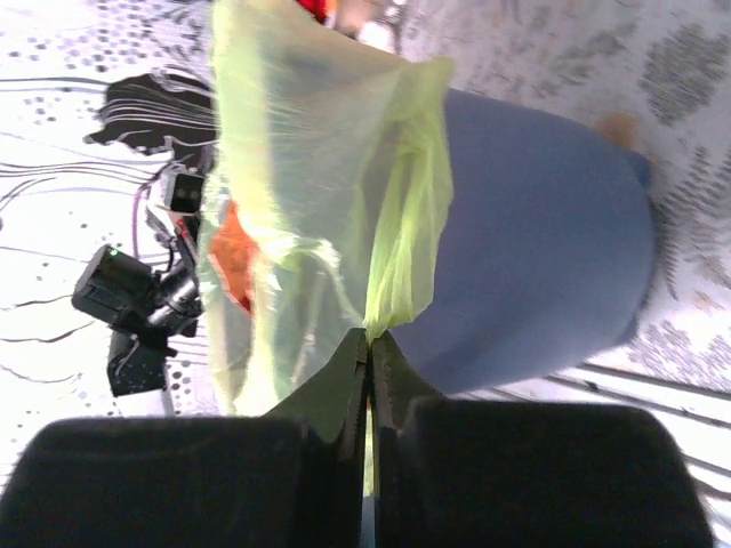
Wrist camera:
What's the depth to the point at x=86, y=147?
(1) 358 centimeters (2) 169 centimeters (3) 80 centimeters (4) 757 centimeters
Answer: (3) 80 centimeters
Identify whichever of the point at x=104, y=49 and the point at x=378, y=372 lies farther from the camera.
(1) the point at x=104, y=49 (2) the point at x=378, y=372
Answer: (1) the point at x=104, y=49
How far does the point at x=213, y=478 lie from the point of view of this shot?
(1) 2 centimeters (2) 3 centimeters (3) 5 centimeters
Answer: (2) 3 centimeters
